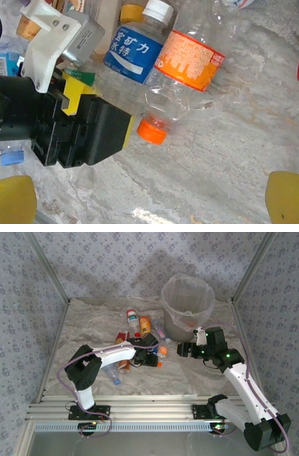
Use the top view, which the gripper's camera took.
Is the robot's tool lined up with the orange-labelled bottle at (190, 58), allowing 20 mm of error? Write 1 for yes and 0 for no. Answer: 0
